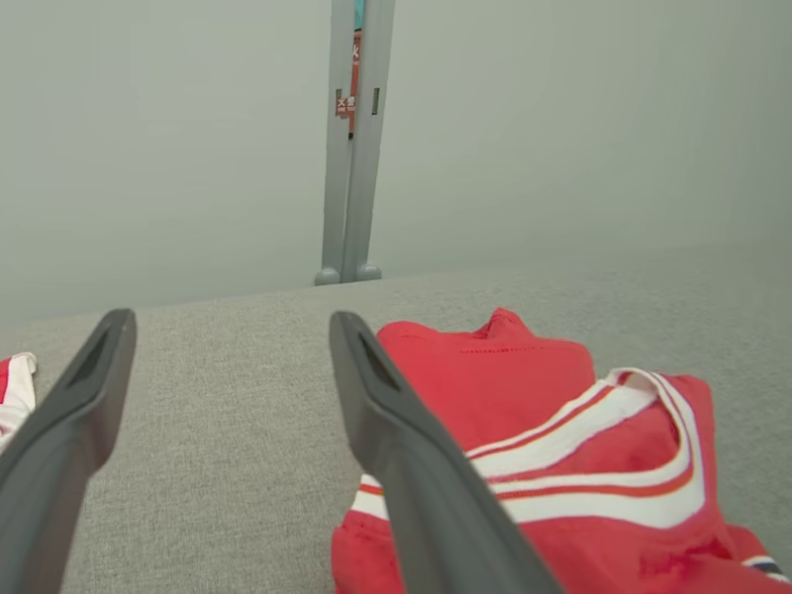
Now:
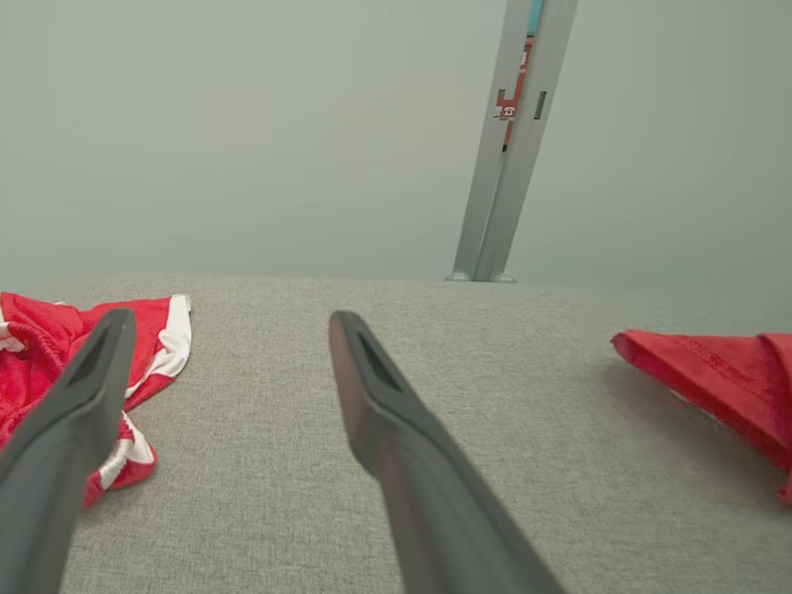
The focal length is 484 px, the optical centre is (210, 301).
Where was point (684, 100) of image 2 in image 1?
[498, 85]
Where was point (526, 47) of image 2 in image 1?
[355, 40]
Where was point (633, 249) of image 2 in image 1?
[474, 226]
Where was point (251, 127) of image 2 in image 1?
[99, 146]
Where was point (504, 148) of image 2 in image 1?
[349, 144]
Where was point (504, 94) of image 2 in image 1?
[341, 93]
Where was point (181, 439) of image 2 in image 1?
hidden
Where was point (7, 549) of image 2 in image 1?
on the gripper
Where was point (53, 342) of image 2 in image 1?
out of view
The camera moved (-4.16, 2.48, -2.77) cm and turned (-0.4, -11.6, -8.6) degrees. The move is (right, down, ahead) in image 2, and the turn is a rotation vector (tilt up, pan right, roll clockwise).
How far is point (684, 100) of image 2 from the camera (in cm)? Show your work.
In image 1: (498, 85)
Lens distortion: too large to triangulate
Depth by eye ≈ 57.6 cm
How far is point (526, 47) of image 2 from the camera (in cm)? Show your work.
In image 1: (355, 40)
Lens distortion: too large to triangulate
Depth by eye ≈ 58.1 cm
